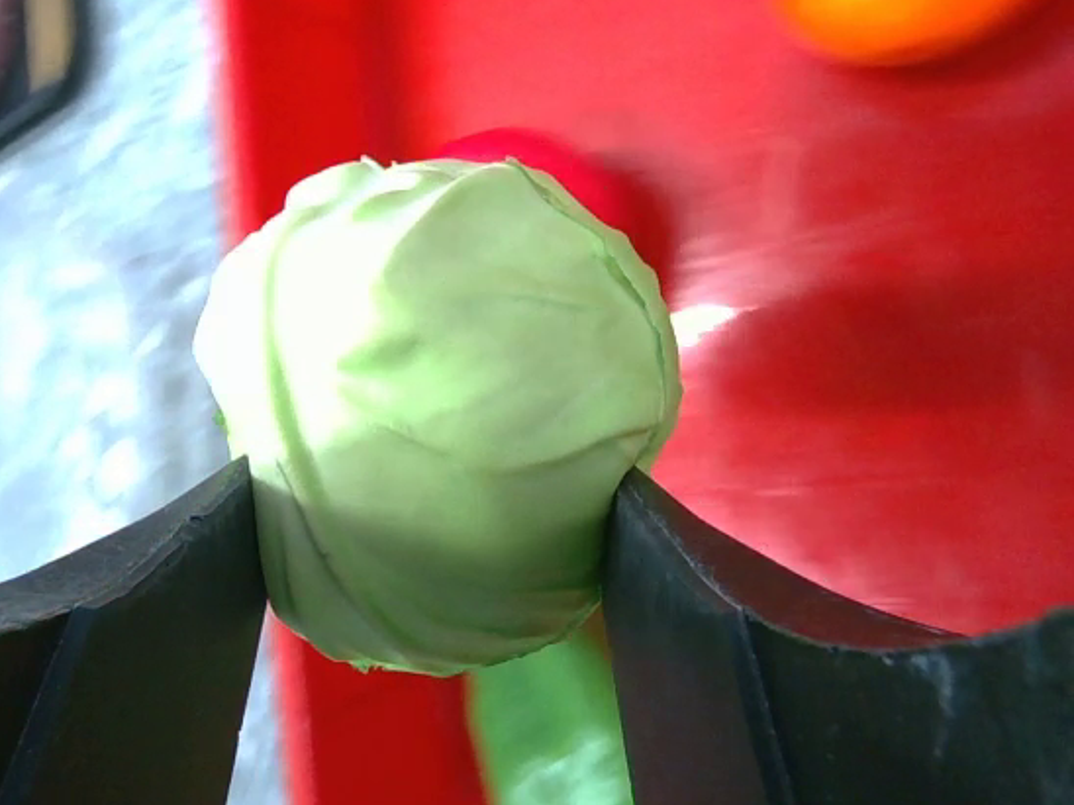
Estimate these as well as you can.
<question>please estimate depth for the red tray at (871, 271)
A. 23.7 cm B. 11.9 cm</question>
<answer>A</answer>
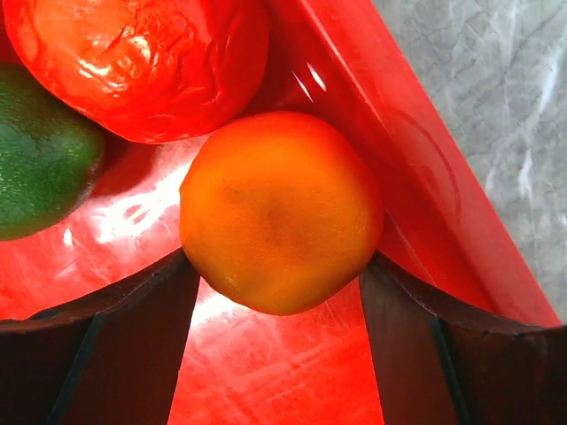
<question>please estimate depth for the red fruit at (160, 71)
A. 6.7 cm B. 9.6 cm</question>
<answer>B</answer>
